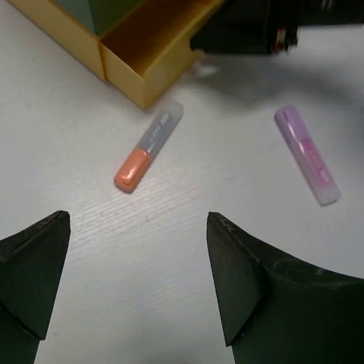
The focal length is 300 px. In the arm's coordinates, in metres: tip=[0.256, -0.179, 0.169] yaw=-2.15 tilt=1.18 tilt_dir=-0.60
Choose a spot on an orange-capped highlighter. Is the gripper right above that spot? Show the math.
Orange-capped highlighter: pixel (148, 148)
Where the gripper would land: (135, 246)
Error right in the image ≈ 0.013 m
Error up in the image ≈ 0.103 m
Image right, in the arm's axes = (cos(yaw), sin(yaw)) = (cos(-2.15), sin(-2.15)) = (-0.547, -0.837)
Image up, in the arm's axes = (-sin(yaw), cos(yaw)) = (0.837, -0.547)
Move = error right × image right + error up × image up = 0.013 × (-0.547, -0.837) + 0.103 × (0.837, -0.547) = (0.079, -0.067) m
Target = tip + move = (0.256, -0.179) + (0.079, -0.067) = (0.335, -0.246) m
Distance to move = √(0.079² + (-0.067)²) = 0.104 m
Lined up (within 0.02 m)? 0.104 ≥ 0.02, so no
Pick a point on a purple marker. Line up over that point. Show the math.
Purple marker: pixel (306, 156)
Where the gripper would land: (135, 246)
Error right in the image ≈ 0.188 m
Error up in the image ≈ 0.097 m
Image right, in the arm's axes = (cos(yaw), sin(yaw)) = (cos(-2.15), sin(-2.15)) = (-0.547, -0.837)
Image up, in the arm's axes = (-sin(yaw), cos(yaw)) = (0.837, -0.547)
Move = error right × image right + error up × image up = 0.188 × (-0.547, -0.837) + 0.097 × (0.837, -0.547) = (-0.022, -0.210) m
Target = tip + move = (0.256, -0.179) + (-0.022, -0.210) = (0.234, -0.389) m
Distance to move = √((-0.022)² + (-0.210)²) = 0.211 m
Lined up already (within 0.02 m)? 0.211 ≥ 0.02, so no
